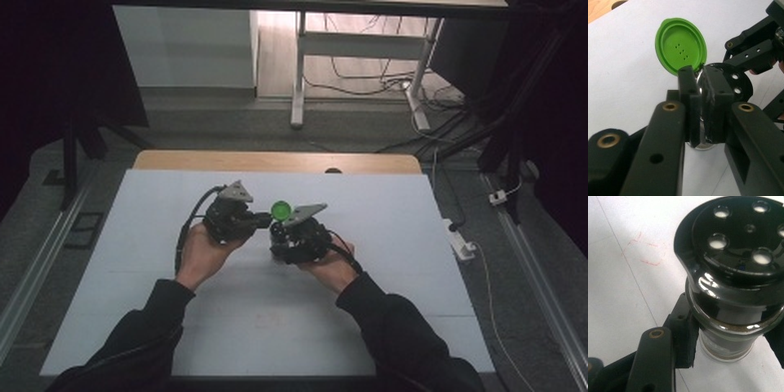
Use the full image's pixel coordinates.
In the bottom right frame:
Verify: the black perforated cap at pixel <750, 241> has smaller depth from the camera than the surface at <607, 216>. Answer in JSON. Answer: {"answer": true}
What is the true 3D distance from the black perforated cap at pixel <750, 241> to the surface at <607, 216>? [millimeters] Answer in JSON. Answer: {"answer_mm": 227}
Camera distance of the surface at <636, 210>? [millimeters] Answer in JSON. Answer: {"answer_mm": 224}
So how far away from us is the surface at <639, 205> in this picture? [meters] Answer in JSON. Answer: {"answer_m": 0.228}
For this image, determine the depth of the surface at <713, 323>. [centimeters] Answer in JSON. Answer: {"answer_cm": 5.5}
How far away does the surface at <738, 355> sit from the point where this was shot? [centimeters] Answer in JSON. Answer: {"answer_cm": 10.0}
